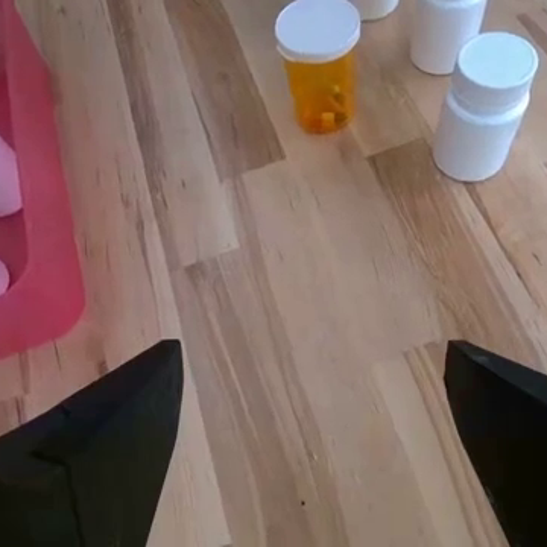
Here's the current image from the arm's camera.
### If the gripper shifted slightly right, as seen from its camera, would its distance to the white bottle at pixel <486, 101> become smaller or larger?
smaller

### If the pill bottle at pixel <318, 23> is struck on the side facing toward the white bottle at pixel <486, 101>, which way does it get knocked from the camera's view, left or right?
left

